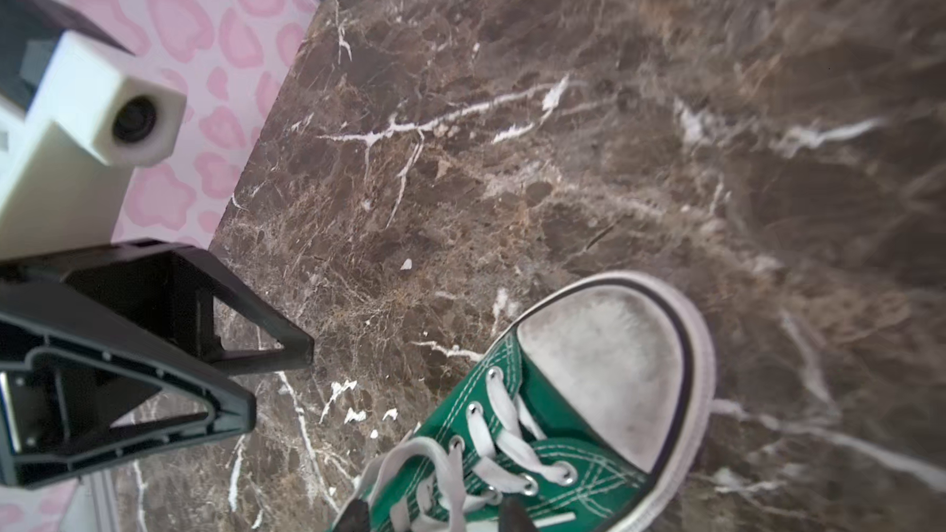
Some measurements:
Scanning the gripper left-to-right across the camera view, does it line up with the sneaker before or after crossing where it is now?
after

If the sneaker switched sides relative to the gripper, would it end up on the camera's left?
yes

